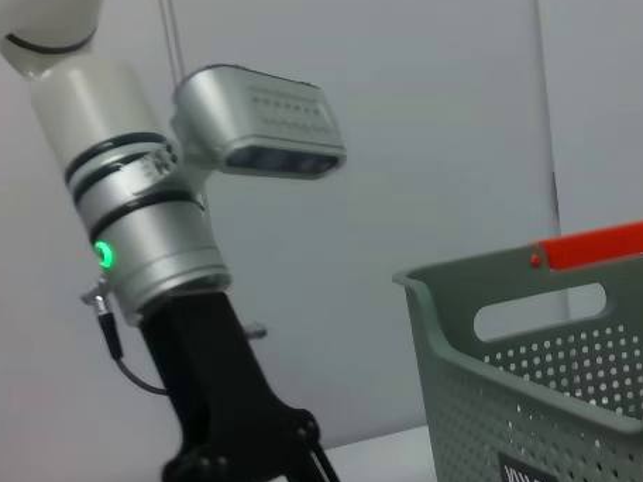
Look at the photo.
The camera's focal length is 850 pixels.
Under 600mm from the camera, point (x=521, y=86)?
no

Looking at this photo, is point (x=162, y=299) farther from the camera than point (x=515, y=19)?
no

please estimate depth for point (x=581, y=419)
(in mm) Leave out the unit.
362

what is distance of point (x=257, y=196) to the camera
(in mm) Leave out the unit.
794

